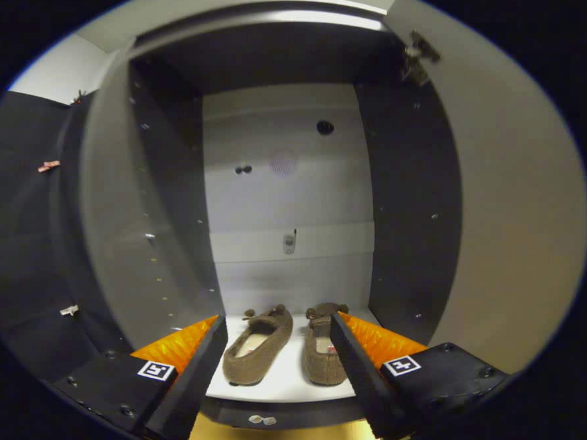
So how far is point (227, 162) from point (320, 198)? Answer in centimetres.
21.1
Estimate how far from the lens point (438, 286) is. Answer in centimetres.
21.5
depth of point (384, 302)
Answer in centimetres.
37.7
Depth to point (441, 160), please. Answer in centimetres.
19.8
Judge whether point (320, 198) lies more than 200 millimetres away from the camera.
yes
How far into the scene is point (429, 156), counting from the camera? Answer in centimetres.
22.1
